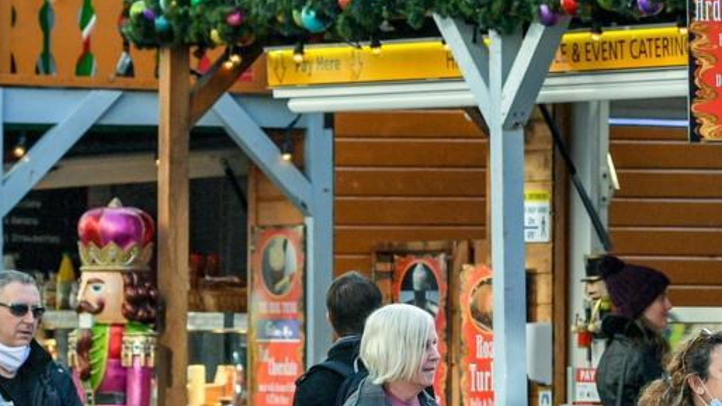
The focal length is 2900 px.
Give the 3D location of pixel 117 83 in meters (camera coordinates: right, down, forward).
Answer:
(-1.56, -0.77, 18.63)

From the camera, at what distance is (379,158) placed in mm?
19952

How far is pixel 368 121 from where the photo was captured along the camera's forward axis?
1998 centimetres

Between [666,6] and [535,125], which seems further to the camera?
[535,125]

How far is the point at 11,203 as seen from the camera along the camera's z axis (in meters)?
18.2

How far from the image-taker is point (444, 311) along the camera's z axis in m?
19.3

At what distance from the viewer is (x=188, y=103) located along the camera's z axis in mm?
16891

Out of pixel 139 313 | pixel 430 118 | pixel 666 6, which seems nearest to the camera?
pixel 666 6

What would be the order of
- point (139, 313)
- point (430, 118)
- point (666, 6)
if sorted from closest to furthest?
1. point (666, 6)
2. point (139, 313)
3. point (430, 118)

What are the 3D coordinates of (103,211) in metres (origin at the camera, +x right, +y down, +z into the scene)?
(-1.49, 0.05, 16.83)

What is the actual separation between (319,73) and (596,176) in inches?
79.3

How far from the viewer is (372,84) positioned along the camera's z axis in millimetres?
17885

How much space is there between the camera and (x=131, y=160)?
21173mm

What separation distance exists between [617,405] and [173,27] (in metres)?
4.60

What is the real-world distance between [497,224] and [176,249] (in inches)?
110

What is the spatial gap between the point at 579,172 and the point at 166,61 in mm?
3464

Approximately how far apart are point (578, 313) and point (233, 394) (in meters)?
2.96

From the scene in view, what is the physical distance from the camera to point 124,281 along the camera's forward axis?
1660cm

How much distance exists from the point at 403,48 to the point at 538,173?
1.75 metres

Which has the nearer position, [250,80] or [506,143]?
[506,143]

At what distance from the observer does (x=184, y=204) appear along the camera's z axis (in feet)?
54.7

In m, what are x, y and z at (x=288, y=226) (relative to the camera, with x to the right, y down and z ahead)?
(-0.50, 0.16, 20.05)

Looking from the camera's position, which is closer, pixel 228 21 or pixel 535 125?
pixel 228 21
